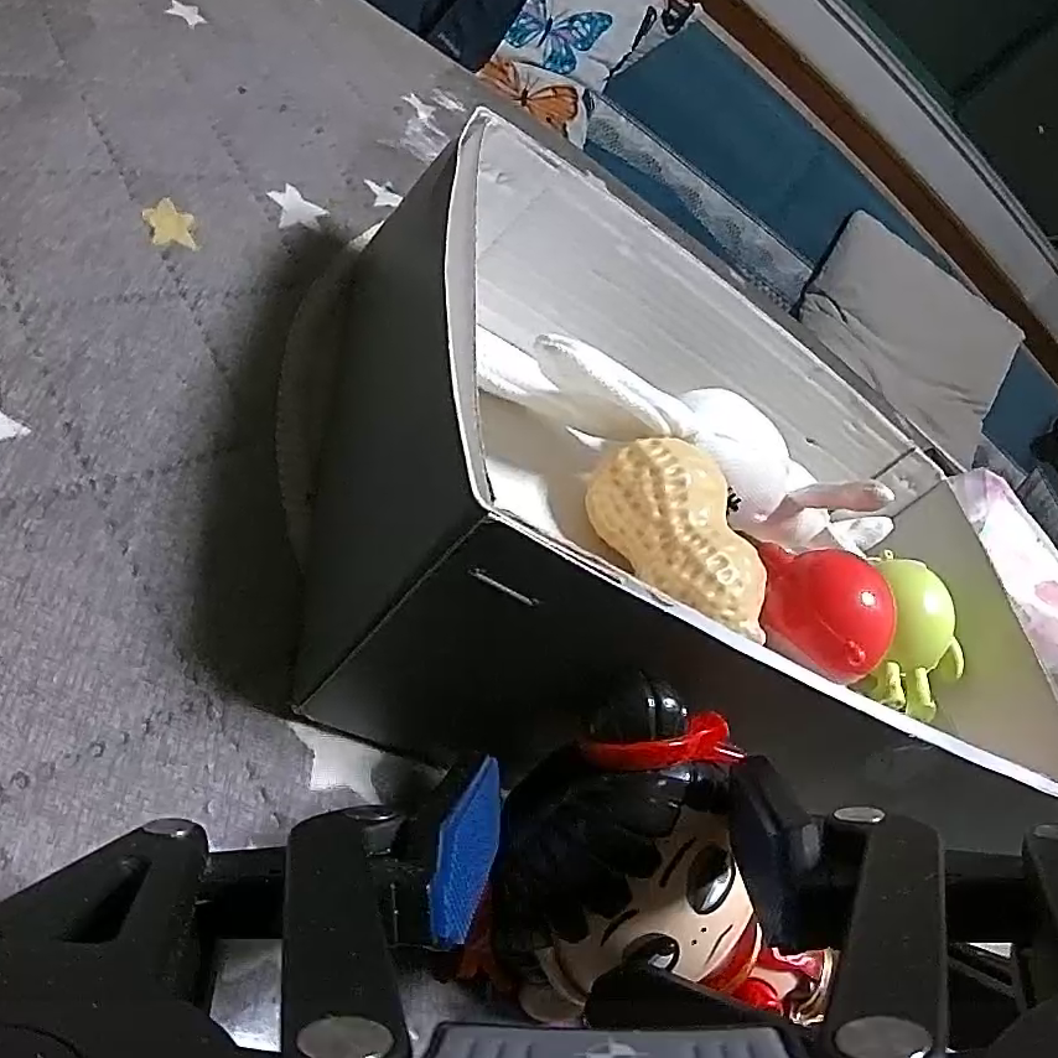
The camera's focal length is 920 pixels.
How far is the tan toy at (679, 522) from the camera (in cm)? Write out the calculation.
Real size: about 6.5 cm
Edges: (614, 451), (760, 610)
Size in pixels = sqrt((760 - 614)^2 + (610 - 451)^2) = 216 px
Distance = focal length * real size / size in pixels = 920 * 6.5 / 216 = 27.7 cm
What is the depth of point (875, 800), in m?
0.23
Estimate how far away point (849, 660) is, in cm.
30.5
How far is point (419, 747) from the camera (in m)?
0.19
